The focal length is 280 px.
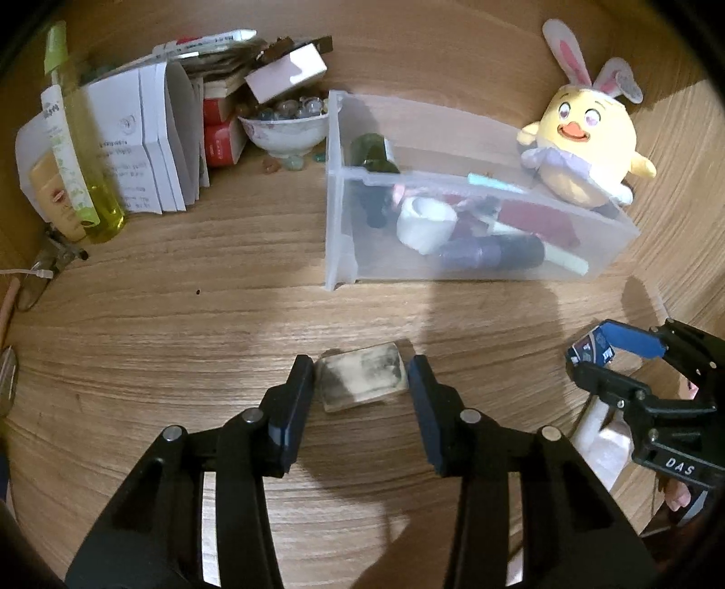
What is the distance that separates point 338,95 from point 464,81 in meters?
0.207

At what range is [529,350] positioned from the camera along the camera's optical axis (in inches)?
6.01

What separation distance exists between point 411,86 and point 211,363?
36.1 centimetres

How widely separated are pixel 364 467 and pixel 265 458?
6.1 cm

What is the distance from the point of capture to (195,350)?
13.0 centimetres

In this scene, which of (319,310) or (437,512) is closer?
(437,512)

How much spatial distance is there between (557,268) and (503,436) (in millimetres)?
175

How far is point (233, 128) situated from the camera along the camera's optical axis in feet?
0.677

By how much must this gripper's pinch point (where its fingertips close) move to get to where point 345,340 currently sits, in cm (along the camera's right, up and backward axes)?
(-0.8, 1.0, -1.6)

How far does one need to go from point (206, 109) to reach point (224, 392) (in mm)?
225

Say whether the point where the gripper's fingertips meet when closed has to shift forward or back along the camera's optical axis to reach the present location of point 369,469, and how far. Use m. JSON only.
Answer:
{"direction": "back", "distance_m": 0.024}

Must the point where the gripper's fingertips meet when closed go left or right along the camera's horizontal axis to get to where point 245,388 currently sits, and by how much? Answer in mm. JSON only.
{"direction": "left", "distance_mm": 57}

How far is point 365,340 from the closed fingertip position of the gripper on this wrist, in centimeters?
1.9

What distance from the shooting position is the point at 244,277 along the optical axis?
0.538 feet

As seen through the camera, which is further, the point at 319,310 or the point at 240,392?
the point at 319,310

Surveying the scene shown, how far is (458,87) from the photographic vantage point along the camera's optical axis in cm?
27.8

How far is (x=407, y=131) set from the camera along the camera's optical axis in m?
0.233

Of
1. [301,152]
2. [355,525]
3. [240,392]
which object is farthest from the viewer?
[301,152]

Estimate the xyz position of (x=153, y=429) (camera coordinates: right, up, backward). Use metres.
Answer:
(-0.106, -0.070, -0.099)

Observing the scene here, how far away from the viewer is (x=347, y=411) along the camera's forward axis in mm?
123

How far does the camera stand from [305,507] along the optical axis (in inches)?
3.63

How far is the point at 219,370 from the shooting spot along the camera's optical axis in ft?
0.413

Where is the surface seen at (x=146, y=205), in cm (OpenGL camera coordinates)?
(-19.2, 7.7, -18.4)

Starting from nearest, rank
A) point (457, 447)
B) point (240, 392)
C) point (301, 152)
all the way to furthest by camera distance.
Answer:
point (457, 447) → point (240, 392) → point (301, 152)

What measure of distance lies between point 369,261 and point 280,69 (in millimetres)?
206

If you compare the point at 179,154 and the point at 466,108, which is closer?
the point at 179,154

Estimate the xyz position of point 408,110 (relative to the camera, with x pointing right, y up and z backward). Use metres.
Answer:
(0.043, 0.167, -0.214)
